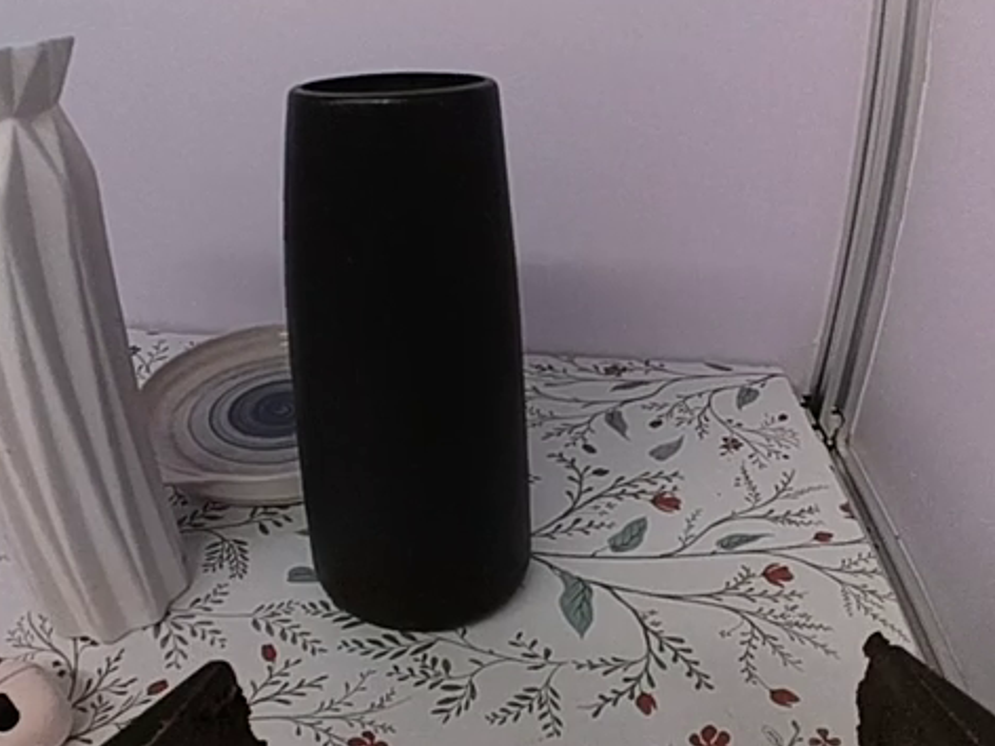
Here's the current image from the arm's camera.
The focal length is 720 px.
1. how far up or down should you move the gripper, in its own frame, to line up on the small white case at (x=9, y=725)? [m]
Down 0.118 m
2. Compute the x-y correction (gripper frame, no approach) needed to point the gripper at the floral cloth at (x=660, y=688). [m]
Right 0.045 m / down 0.150 m
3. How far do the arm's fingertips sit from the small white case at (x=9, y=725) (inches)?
About 9.1 in
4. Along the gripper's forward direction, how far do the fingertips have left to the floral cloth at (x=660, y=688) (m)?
About 0.114 m
